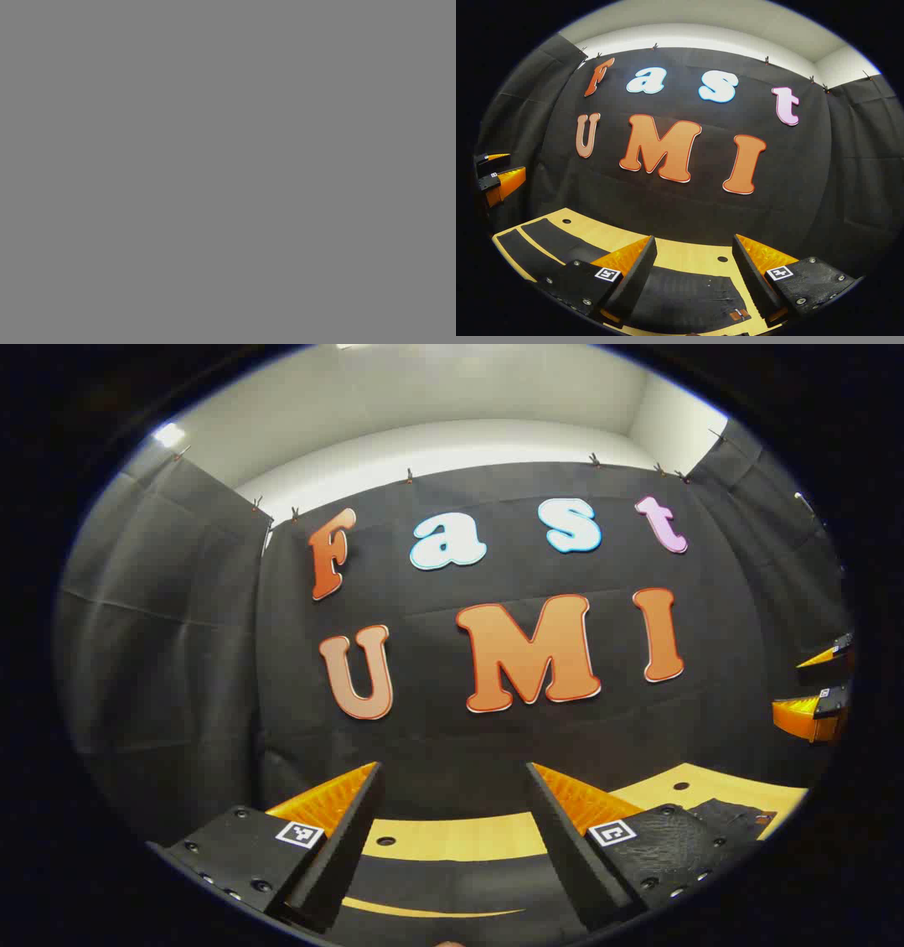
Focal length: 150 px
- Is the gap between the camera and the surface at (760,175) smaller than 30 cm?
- No.
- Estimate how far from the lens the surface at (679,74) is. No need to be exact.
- Approximately 65 cm.
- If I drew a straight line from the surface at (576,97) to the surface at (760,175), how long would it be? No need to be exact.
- Approximately 124 cm.
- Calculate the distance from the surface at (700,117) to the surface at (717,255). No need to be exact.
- Approximately 76 cm.
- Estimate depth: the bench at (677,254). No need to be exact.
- Approximately 59 cm.
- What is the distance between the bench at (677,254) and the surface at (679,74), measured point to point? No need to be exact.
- Approximately 101 cm.
